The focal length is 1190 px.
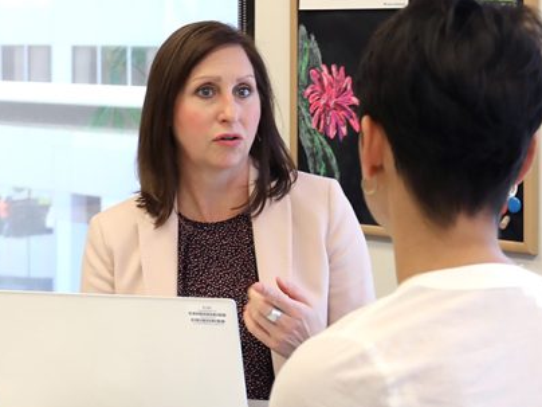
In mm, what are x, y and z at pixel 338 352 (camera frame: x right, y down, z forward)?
(57, 125, 1002)

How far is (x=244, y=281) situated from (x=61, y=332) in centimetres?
74

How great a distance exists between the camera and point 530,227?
2.85 meters

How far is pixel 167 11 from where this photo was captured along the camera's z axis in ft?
12.7

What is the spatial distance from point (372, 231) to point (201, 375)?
4.97ft

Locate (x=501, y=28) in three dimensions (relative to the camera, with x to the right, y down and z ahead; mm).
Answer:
(202, -153, 1063)

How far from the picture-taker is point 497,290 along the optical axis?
1045 millimetres

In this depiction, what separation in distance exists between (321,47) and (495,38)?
2.20m

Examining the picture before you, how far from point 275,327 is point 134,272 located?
20.5 inches

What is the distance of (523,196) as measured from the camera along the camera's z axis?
2862mm

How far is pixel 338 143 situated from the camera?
10.6ft

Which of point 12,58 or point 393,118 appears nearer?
point 393,118

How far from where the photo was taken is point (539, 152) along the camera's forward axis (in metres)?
2.84

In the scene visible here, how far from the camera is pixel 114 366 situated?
1.74 metres

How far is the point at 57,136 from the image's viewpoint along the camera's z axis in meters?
4.18

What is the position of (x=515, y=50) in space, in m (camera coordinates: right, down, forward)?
(0.21, -0.13, 1.06)

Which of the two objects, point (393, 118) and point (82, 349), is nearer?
point (393, 118)

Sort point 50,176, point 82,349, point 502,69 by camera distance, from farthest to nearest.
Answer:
point 50,176 > point 82,349 > point 502,69

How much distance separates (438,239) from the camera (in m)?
1.09

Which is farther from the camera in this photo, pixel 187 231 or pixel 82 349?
pixel 187 231

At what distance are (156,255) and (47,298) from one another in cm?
70

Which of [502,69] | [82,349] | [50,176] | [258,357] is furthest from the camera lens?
[50,176]

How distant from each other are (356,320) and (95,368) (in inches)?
32.0
